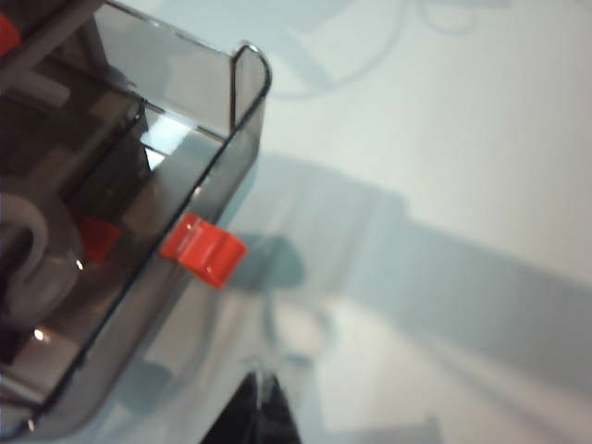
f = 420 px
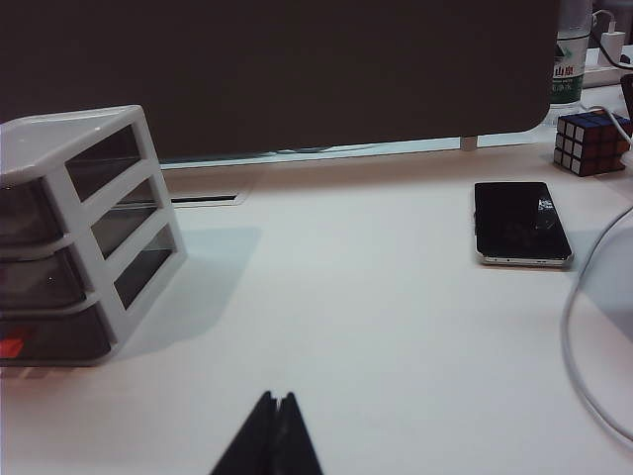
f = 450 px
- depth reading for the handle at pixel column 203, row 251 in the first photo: 12.9 centimetres.
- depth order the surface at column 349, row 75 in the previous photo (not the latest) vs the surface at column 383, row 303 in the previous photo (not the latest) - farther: The surface at column 349, row 75 in the previous photo (not the latest).
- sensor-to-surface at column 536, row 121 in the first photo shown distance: 30.4 centimetres.
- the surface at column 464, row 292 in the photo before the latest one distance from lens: 22.9 centimetres.
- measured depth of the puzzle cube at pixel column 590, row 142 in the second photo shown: 50.9 centimetres.
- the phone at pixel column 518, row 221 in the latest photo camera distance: 44.5 centimetres.
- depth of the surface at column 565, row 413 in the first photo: 20.6 centimetres.
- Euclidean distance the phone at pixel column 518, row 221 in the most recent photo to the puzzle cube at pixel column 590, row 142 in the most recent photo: 15.6 centimetres.
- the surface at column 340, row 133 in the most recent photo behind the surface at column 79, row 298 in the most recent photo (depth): 31.7 centimetres.
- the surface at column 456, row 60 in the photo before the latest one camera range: 32.3 centimetres.
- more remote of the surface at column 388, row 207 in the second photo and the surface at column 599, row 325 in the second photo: The surface at column 388, row 207 in the second photo.
